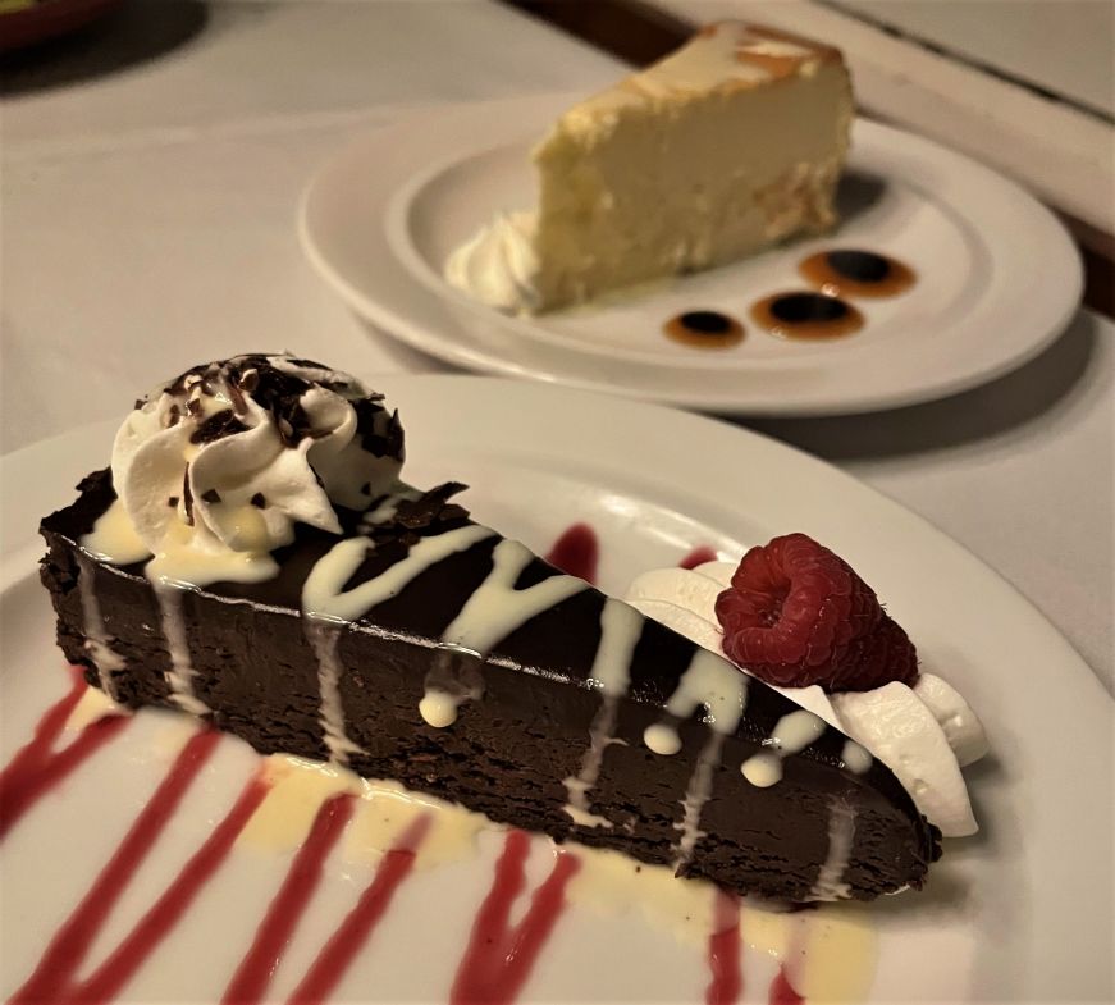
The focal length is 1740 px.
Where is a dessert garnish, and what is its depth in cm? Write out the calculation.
Pixel: (817, 662)
Endpoints: (653, 570), (976, 823)
Span in the image = sqrt((976 - 653)**2 + (823 - 570)**2) = 410 px
Physical span ~ 5.5 cm
Depth = focal length * physical span / span in the image = 1740 * 5.5 / 410 = 23.3 cm
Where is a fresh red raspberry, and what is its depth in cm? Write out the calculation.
Pixel: (810, 621)
Endpoints: (734, 580), (915, 675)
Span in the image = sqrt((915 - 734)**2 + (675 - 580)**2) = 204 px
Physical span ~ 2.8 cm
Depth = focal length * physical span / span in the image = 1740 * 2.8 / 204 = 23.9 cm
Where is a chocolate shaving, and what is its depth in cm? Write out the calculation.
Pixel: (421, 516)
Endpoints: (371, 538), (466, 487)
Span in the image = sqrt((466 - 371)**2 + (538 - 487)**2) = 108 px
Physical span ~ 1.6 cm
Depth = focal length * physical span / span in the image = 1740 * 1.6 / 108 = 25.8 cm
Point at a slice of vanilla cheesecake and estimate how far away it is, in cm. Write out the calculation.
Pixel: (673, 172)
Endpoints: (462, 287), (846, 76)
Span in the image = sqrt((846 - 462)**2 + (287 - 76)**2) = 438 px
Physical span ~ 9.3 cm
Depth = focal length * physical span / span in the image = 1740 * 9.3 / 438 = 36.9 cm
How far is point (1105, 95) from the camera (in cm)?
44.2
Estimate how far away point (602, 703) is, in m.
0.235
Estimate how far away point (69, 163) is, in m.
0.402
